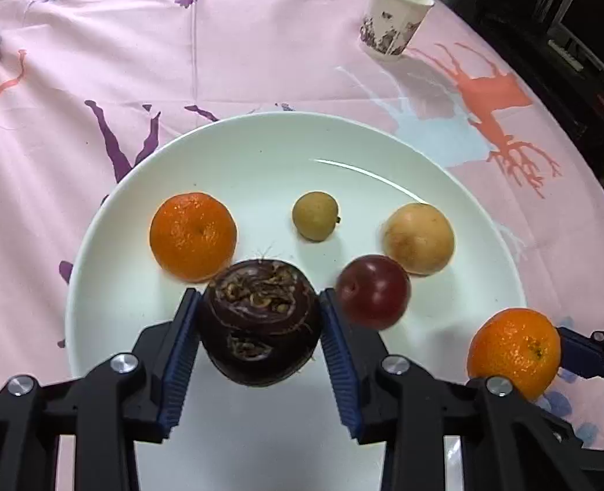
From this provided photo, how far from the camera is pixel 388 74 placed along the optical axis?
329 millimetres

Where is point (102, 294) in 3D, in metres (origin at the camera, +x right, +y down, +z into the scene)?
(-0.097, 0.027, 0.155)

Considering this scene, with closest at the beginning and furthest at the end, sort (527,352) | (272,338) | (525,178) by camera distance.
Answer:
(272,338) < (527,352) < (525,178)

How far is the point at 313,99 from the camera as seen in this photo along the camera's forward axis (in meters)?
0.290

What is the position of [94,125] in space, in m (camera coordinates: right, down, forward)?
(-0.154, -0.088, 0.224)

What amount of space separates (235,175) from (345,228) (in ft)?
0.249

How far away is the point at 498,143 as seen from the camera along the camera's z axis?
0.305 meters

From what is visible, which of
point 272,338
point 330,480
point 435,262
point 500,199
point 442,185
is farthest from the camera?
point 500,199

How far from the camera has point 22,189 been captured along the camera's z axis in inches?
7.33

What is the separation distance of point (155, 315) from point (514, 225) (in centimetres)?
27.4

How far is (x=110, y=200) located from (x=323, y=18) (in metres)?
0.345

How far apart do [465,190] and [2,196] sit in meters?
0.323

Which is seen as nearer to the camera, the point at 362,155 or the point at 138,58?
the point at 362,155

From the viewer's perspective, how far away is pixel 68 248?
180 millimetres

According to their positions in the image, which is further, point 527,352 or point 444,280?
point 444,280

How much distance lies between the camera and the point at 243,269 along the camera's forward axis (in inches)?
4.55

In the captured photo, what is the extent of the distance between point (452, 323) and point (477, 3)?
3.936ft

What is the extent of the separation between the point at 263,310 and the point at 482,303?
167 millimetres

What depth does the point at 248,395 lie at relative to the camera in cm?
16.7

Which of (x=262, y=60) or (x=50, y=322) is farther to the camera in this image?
(x=262, y=60)

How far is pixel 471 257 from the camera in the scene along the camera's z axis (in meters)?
0.221

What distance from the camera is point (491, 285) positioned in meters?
0.210

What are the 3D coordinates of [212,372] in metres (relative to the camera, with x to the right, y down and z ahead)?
(-0.043, 0.065, 0.168)
